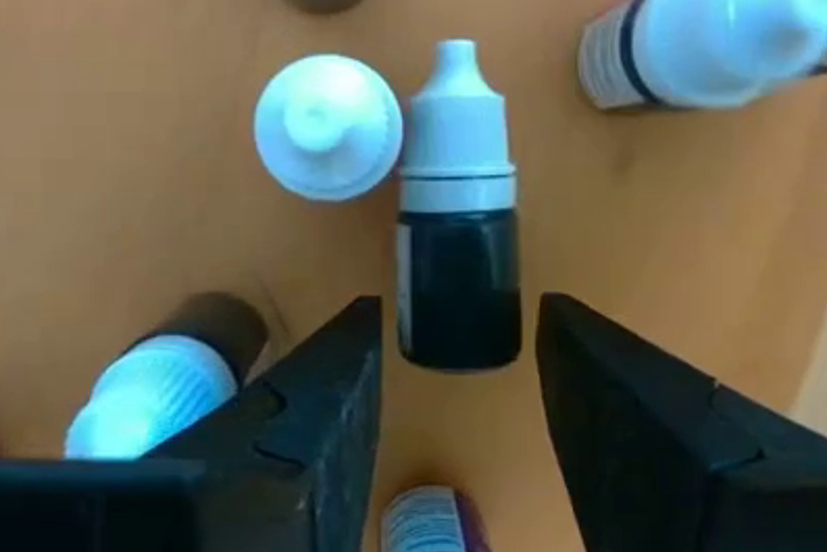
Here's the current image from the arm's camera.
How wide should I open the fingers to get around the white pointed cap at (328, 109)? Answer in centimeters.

1.7 cm

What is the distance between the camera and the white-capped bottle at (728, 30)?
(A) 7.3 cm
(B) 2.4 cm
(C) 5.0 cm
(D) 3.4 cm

(A)

